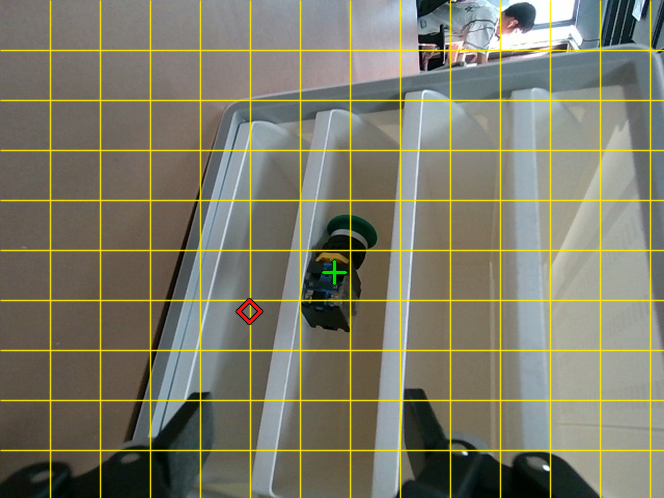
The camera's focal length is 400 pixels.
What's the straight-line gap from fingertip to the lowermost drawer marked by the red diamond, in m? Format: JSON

{"estimate_m": 0.148}

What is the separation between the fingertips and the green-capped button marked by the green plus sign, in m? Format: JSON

{"estimate_m": 0.110}

